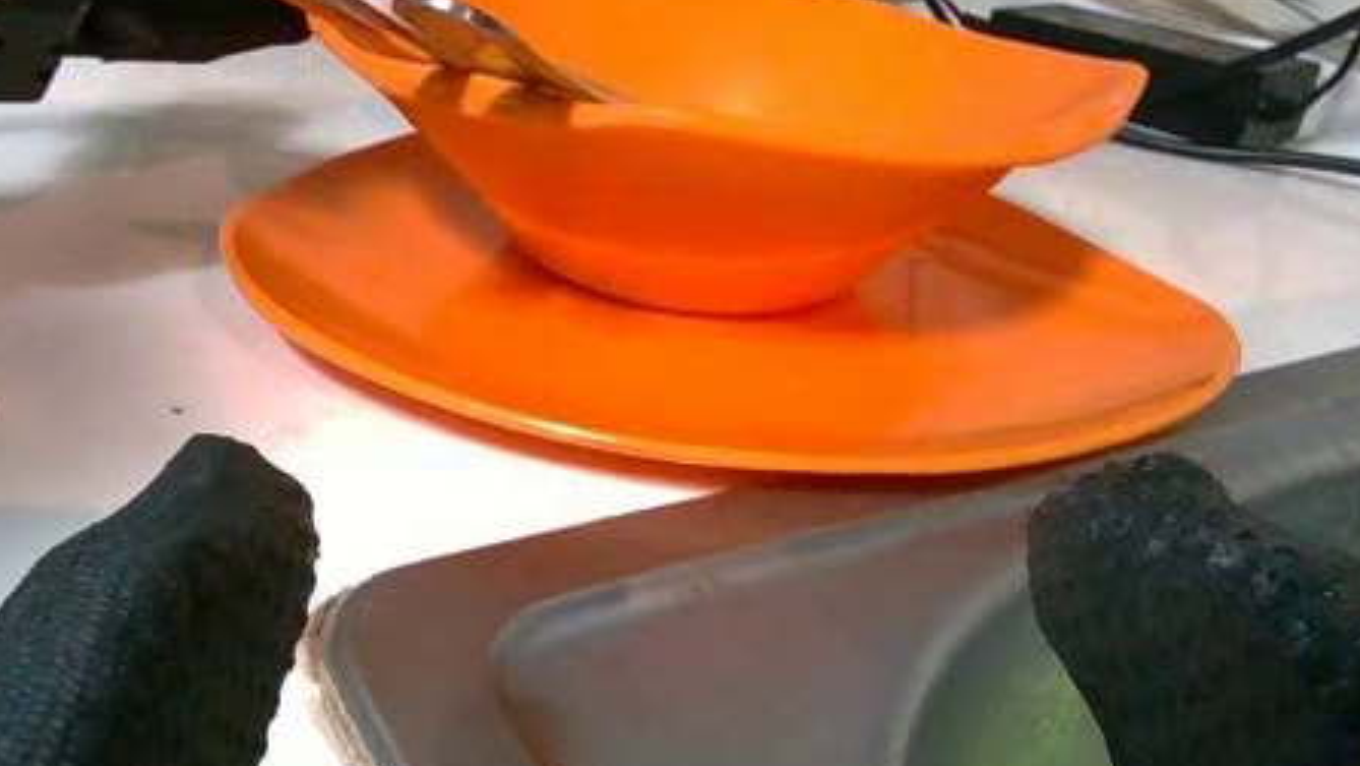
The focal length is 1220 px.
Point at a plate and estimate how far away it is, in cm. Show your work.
Location: (998, 346)
Edges: (229, 267), (1233, 372)
Apparent size = sqrt((1233 - 229)^2 + (372 - 267)^2) = 1009 px
Physical size: about 21.9 cm
Distance = focal length * physical size / apparent size = 1220 * 21.9 / 1009 = 26.5 cm
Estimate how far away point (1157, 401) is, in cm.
25.4
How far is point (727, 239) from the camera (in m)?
0.255
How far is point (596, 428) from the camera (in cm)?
23.1
